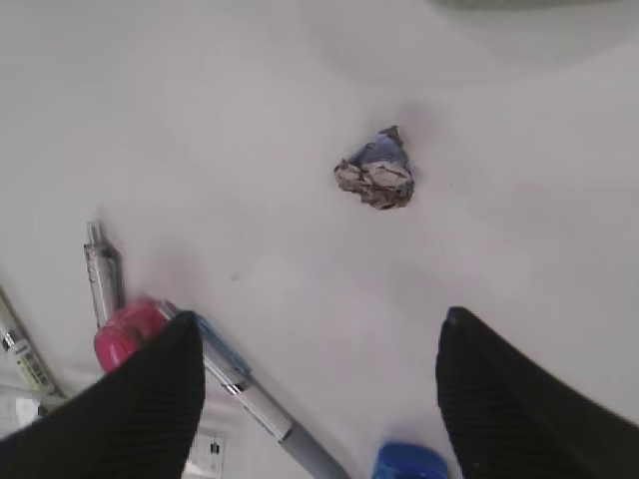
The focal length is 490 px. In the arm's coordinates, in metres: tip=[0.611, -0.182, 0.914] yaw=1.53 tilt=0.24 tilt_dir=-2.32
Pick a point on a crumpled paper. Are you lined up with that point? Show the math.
Crumpled paper: pixel (376, 173)
Spot straight below the gripper: (359, 206)
Offset right in the picture ~ 0.009 m
Offset up in the picture ~ 0.019 m
Picture right, in the arm's axes = (cos(yaw), sin(yaw)) = (cos(1.53), sin(1.53)) = (0.041, 0.999)
Picture up, in the arm's axes = (-sin(yaw), cos(yaw)) = (-0.999, 0.041)
Move = offset right * picture right + offset up * picture up = 0.009 * (0.041, 0.999) + 0.019 * (-0.999, 0.041) = (-0.019, 0.010) m
Goal = tip + move = (0.611, -0.182) + (-0.019, 0.010) = (0.592, -0.172) m
Distance to move = sqrt((-0.019)**2 + 0.010**2) = 0.021 m
Lined up (within 0.02 m)? 0.021 >= 0.02, so no
